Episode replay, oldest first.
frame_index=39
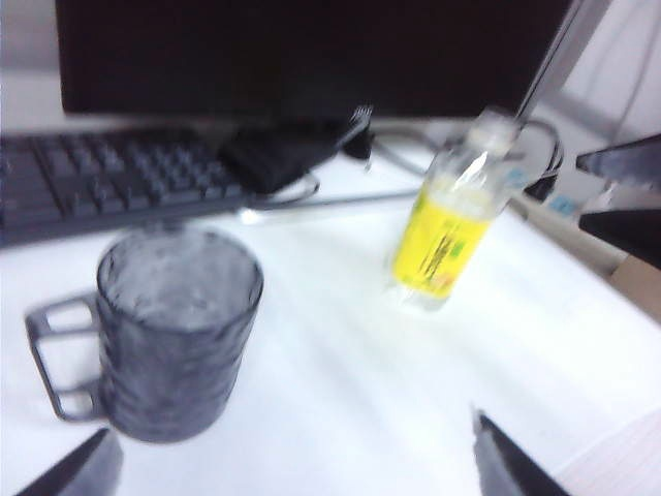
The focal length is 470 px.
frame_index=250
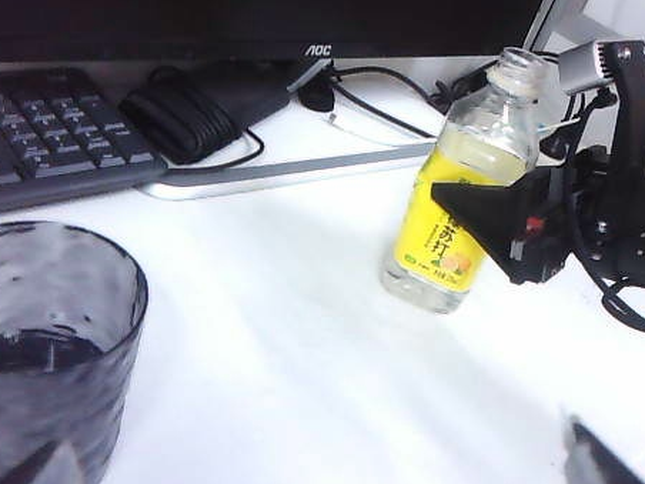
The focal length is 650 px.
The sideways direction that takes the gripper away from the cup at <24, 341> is right.
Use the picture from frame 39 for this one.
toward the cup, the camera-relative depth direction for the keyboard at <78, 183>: closer
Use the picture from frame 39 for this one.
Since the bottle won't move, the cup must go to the right in the image to meet it.
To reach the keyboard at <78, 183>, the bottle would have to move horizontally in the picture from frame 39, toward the left.
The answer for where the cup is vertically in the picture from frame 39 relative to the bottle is down.
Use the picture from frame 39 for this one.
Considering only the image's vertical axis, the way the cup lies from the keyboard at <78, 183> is down.
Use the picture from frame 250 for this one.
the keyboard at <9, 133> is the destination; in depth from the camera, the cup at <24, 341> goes farther
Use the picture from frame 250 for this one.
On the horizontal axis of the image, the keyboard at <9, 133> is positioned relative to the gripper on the left.
